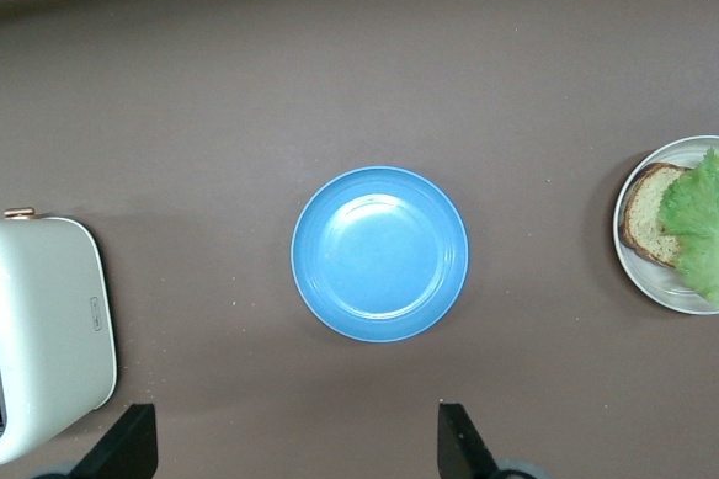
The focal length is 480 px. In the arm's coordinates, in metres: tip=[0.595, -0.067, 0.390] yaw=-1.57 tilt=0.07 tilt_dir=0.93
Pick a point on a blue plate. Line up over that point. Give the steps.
Blue plate: at (378, 239)
Where the gripper would land: (338, 269)
Gap right in the picture ≈ 0.046 m
Gap up in the picture ≈ 0.035 m
Picture right, in the arm's axes = (cos(yaw), sin(yaw)) = (cos(-1.57), sin(-1.57)) = (0.001, -1.000)
Picture up, in the arm's axes = (-sin(yaw), cos(yaw)) = (1.000, 0.001)
Move = gap right * picture right + gap up * picture up = 0.046 * (0.001, -1.000) + 0.035 * (1.000, 0.001) = (0.035, -0.046) m
Goal = tip + move = (0.595, -0.067) + (0.035, -0.046) = (0.630, -0.113) m
Length of the move = sqrt(0.035^2 + (-0.046)^2) = 0.058 m
Lined up already (within 0.02 m)? 0.058 >= 0.02, so no
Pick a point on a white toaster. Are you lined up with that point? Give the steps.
White toaster: at (17, 282)
Where the gripper would land: (338, 269)
Gap right in the picture ≈ -0.281 m
Gap up in the picture ≈ 0.011 m (measured parallel to the ground, though from here the point appears below the landing spot)
Picture right, in the arm's axes = (cos(yaw), sin(yaw)) = (cos(-1.57), sin(-1.57)) = (0.001, -1.000)
Picture up, in the arm's axes = (-sin(yaw), cos(yaw)) = (1.000, 0.001)
Move = gap right * picture right + gap up * picture up = -0.281 * (0.001, -1.000) + 0.011 * (1.000, 0.001) = (0.011, 0.281) m
Goal = tip + move = (0.595, -0.067) + (0.011, 0.281) = (0.606, 0.214) m
Length of the move = sqrt(0.011^2 + 0.281^2) = 0.281 m
Lined up (within 0.02 m)? 0.281 >= 0.02, so no
